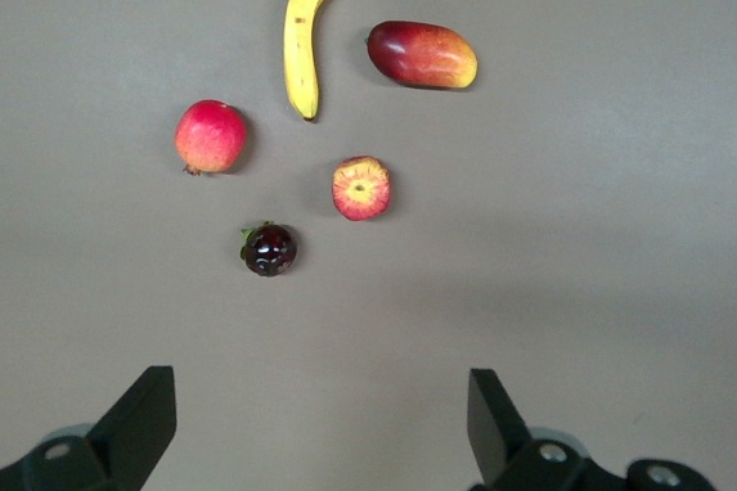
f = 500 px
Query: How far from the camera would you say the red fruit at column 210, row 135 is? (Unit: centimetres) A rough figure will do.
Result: About 53 centimetres
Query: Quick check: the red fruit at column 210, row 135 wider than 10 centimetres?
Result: No
